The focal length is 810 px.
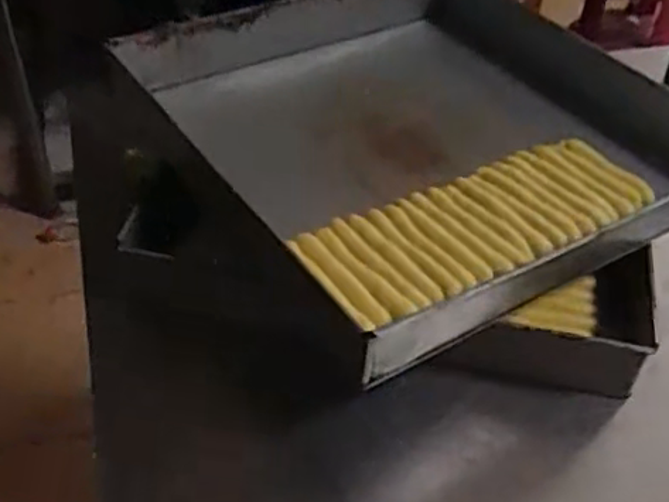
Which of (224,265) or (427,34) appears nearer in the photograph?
(224,265)

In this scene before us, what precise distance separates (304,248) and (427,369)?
13.3 cm

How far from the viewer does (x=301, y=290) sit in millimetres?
609

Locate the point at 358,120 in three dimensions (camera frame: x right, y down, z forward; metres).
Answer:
(0.024, -0.128, 0.798)

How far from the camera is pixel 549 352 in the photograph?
0.592 m

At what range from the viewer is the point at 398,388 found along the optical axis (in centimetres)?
62.6

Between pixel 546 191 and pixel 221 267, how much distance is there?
10.94 inches

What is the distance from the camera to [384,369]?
1.719ft

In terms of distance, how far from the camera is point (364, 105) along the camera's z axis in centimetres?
79.9

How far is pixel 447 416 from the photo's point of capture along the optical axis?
2.020ft

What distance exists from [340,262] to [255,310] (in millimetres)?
88

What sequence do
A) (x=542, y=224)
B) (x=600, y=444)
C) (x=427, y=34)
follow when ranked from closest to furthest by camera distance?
(x=600, y=444) → (x=542, y=224) → (x=427, y=34)

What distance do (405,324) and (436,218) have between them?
160 millimetres

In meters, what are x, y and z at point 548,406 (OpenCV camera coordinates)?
(0.160, 0.116, 0.606)

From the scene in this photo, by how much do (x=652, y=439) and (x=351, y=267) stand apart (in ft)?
0.838

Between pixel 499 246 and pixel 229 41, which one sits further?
pixel 229 41

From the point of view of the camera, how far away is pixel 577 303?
2.207 feet

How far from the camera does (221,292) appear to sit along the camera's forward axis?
64.8 cm

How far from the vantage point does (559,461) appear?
1.893 feet

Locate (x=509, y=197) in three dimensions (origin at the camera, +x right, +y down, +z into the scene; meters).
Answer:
(0.146, -0.045, 0.675)

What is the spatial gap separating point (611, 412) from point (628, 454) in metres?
0.035

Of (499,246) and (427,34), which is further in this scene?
(427,34)

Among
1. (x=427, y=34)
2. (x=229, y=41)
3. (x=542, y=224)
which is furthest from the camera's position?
(x=427, y=34)
